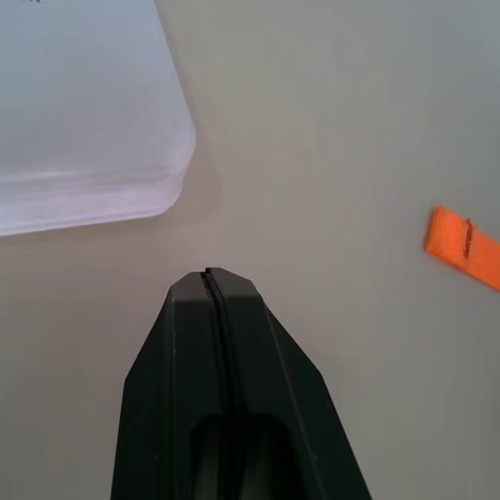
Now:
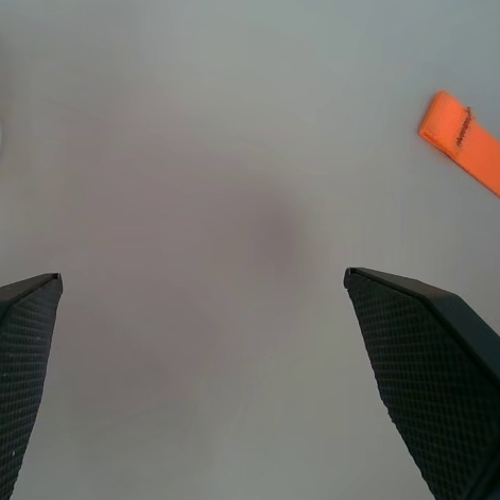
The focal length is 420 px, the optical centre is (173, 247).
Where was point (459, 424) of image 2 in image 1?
on the gripper
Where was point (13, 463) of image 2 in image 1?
on the gripper
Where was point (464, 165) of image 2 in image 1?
[476, 276]
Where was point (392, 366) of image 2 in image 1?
on the gripper
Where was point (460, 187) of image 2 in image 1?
[476, 295]
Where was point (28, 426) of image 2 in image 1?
on the gripper
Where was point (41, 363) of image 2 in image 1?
on the gripper
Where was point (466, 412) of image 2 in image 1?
on the gripper
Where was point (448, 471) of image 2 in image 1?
on the gripper
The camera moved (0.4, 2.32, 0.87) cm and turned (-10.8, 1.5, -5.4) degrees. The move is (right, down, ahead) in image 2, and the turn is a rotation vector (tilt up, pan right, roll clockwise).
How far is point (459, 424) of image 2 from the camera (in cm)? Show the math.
In image 1: it moves with the camera, so can't triangulate
Estimated depth ≈ 6.2 cm
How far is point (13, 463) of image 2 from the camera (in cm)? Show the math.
In image 1: it moves with the camera, so can't triangulate
Estimated depth ≈ 7.0 cm
